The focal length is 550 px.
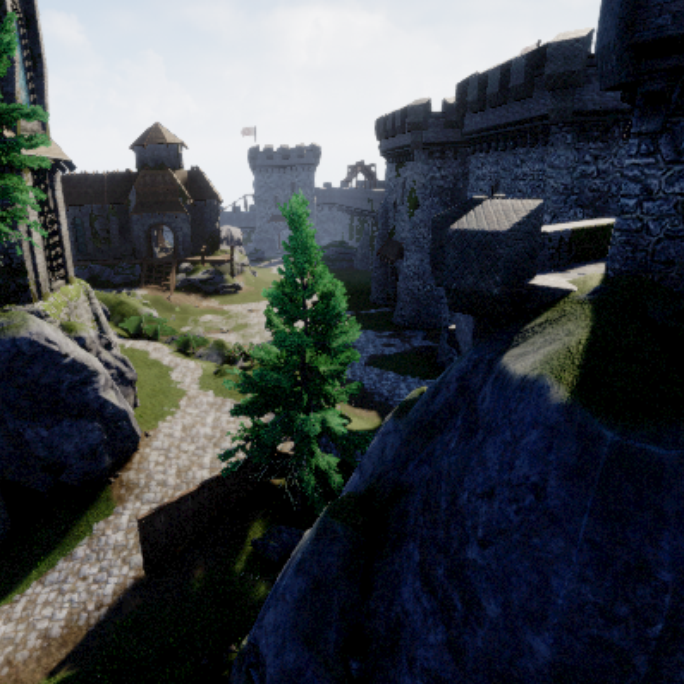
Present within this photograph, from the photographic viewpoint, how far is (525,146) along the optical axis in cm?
2901

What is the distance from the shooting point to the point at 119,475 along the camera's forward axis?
64.0 feet

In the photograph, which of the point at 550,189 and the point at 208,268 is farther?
the point at 208,268

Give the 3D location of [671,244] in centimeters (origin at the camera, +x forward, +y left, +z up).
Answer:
(978, -514, 152)

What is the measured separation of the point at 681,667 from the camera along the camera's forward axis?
22.8ft

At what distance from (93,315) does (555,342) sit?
76.8 feet

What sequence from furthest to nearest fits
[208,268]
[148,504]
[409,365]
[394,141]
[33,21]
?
1. [208,268]
2. [394,141]
3. [409,365]
4. [33,21]
5. [148,504]

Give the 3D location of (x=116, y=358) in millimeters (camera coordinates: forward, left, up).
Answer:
(22687, 9892, -716)

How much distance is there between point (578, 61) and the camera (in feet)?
80.4

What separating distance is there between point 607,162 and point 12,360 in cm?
2587

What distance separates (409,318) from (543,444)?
130 ft

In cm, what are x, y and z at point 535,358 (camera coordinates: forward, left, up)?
(926, -296, -28)

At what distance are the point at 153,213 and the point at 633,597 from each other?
5748 cm

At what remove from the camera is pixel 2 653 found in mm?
13670

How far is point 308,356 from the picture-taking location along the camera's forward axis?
749 inches

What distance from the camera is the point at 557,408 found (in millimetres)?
7995

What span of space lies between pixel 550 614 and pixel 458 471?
8.77ft

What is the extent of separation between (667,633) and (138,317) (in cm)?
3433

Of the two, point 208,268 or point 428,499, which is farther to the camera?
point 208,268

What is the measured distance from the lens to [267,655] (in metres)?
11.3

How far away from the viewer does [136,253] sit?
5739 centimetres

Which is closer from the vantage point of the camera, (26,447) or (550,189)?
(26,447)

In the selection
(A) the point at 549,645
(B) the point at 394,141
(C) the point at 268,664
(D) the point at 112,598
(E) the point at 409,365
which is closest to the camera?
(A) the point at 549,645
